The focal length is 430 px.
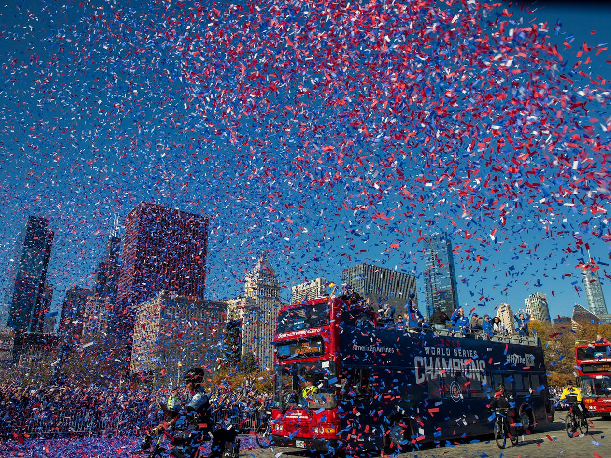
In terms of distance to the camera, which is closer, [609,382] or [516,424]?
[516,424]

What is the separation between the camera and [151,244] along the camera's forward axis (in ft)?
47.6

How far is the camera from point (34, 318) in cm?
2044

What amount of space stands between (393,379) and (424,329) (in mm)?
2491

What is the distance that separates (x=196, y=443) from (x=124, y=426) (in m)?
15.4

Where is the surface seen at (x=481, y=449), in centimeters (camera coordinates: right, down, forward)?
(544, 682, 1319)

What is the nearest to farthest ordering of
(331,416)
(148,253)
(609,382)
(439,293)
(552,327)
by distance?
(439,293)
(331,416)
(148,253)
(609,382)
(552,327)

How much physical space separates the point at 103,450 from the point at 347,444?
7.62 meters

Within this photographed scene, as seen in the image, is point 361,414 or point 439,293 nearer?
point 439,293

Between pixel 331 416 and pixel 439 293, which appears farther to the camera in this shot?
pixel 331 416

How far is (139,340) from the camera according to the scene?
23.5 metres

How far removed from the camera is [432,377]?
14114 mm

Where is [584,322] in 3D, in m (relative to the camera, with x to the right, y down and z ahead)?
(41.33, 13.96, 62.89)

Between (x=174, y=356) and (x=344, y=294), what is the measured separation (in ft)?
86.4

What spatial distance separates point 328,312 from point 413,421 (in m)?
4.44

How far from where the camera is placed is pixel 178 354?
767 inches

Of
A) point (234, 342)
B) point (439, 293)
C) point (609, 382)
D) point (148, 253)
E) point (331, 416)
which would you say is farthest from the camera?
point (609, 382)

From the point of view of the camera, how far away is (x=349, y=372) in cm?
1221

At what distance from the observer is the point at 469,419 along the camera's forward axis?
14.9 metres

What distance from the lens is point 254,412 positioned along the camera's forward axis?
23.0 meters

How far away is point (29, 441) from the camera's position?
16.6 metres

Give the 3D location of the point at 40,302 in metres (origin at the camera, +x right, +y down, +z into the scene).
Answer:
(-10.26, 2.88, 17.13)

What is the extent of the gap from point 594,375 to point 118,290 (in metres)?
24.4
